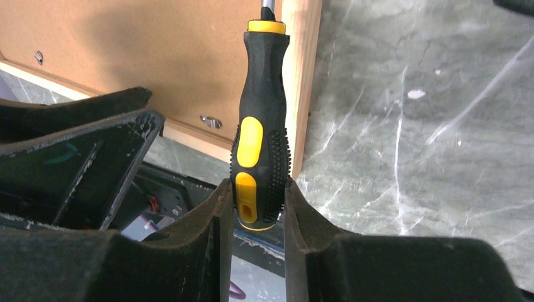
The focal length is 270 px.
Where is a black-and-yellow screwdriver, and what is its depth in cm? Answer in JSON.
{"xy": [260, 148], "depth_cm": 12.5}
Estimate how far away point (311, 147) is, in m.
0.208
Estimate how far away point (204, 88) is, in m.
0.212
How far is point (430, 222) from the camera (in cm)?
19.4
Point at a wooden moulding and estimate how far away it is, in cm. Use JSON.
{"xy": [50, 82], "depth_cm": 32.1}
